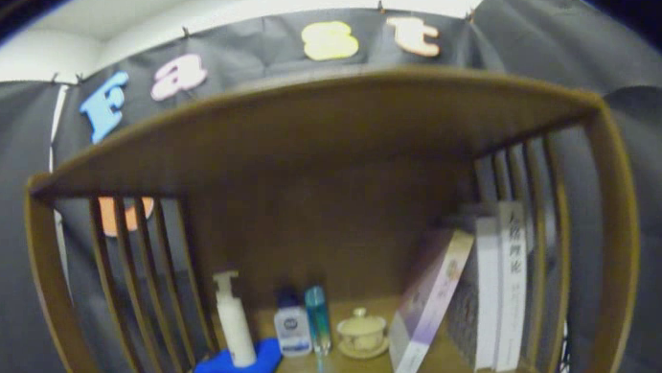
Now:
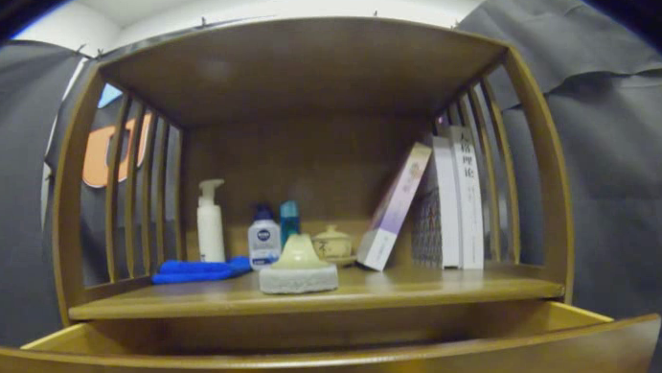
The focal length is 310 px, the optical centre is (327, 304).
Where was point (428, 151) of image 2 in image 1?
[470, 241]
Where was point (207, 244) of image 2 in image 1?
[235, 344]
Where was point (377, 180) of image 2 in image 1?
[407, 247]
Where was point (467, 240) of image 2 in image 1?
[504, 342]
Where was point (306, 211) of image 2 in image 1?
[331, 290]
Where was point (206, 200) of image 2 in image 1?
[224, 296]
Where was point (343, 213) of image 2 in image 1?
[371, 286]
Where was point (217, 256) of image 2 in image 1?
[247, 355]
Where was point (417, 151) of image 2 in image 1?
[456, 244]
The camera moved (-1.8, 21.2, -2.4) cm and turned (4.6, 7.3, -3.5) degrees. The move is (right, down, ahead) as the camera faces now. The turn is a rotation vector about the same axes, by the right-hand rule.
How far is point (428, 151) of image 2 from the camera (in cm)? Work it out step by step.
Same point in image 1: (470, 241)
Lens distortion: too large to triangulate
Depth by eye ≈ 39.2 cm
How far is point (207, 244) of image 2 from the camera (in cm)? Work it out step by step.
Same point in image 1: (235, 344)
Lens distortion: too large to triangulate
Depth by eye ≈ 48.8 cm
